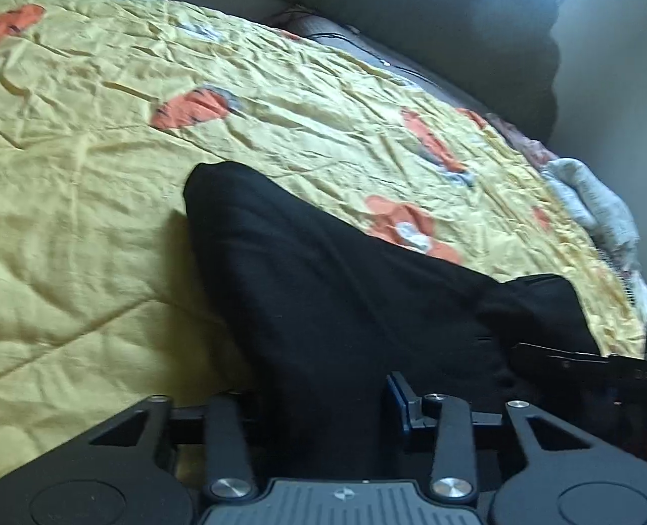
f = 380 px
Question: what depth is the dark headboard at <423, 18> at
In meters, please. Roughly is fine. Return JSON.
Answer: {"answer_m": 1.3}

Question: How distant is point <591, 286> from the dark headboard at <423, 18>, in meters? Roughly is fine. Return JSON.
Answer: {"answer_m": 1.3}

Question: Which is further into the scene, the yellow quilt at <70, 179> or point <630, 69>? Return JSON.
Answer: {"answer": "point <630, 69>"}

